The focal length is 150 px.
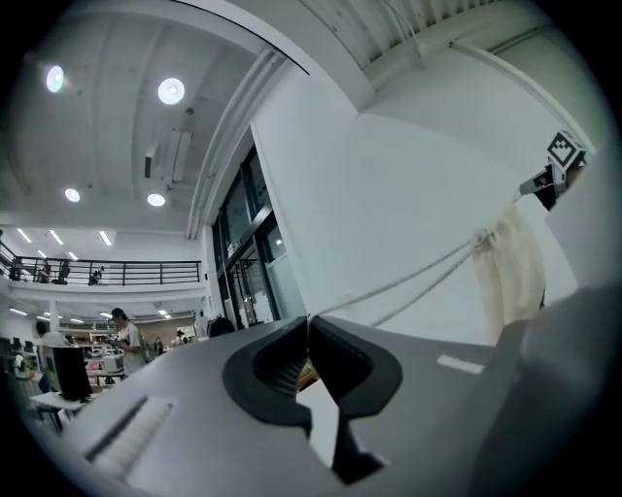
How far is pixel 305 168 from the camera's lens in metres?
1.326

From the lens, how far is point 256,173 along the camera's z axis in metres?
3.105

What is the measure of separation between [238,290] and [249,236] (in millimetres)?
1504

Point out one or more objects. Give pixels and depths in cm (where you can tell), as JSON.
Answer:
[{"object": "bag", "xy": [510, 268]}, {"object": "white wall", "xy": [409, 193], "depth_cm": 72.8}, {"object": "cords", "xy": [409, 278]}, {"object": "person", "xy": [132, 340]}]

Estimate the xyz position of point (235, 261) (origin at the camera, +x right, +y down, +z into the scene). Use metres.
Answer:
(-1.703, 0.391, 3.269)

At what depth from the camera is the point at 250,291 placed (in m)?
2.789

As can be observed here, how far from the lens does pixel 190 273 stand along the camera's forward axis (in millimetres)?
4760

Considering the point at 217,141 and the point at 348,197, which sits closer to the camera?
the point at 348,197

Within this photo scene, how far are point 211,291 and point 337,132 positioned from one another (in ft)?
16.718

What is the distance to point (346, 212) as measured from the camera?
101.9 cm

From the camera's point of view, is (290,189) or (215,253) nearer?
(290,189)

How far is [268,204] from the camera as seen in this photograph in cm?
223.9

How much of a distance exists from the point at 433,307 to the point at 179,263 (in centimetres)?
695.8

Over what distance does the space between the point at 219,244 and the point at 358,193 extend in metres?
4.912

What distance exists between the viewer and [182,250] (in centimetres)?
492.0

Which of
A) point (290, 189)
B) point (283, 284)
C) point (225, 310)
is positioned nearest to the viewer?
point (290, 189)

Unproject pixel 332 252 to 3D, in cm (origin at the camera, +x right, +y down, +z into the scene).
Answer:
(18.7, 5.8, 108.5)

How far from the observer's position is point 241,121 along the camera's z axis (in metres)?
2.719
